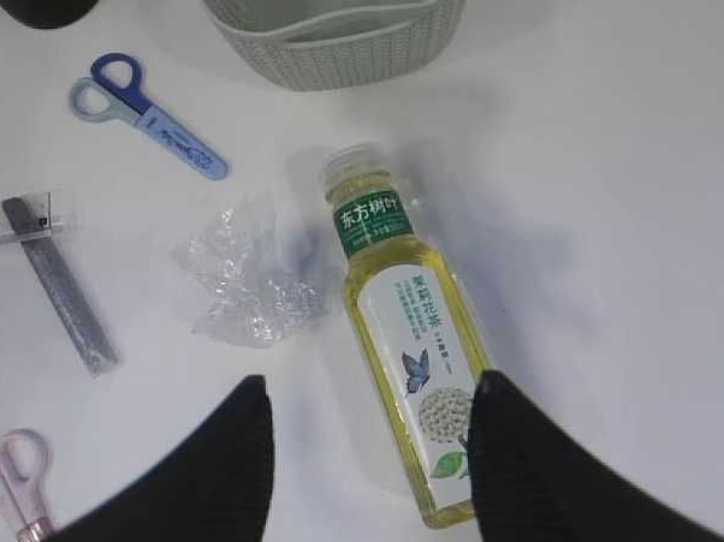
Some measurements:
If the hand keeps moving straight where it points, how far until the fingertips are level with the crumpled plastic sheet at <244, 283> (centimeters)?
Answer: About 23.6 centimeters, forward only.
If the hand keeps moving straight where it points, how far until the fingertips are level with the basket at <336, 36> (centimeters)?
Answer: About 23.2 centimeters, forward only.
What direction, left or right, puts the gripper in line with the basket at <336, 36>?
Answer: Left.
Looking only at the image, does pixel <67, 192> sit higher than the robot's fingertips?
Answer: Yes.
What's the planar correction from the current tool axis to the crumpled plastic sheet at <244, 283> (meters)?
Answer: Move the gripper 0.073 meters to the left and 0.090 meters down.
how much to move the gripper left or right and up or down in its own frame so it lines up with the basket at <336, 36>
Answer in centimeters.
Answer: The sideways and vertical offset from the gripper's axis to the basket at <336, 36> is 1.2 centimeters to the left and 5.5 centimeters up.
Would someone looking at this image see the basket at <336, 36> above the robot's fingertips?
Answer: Yes.
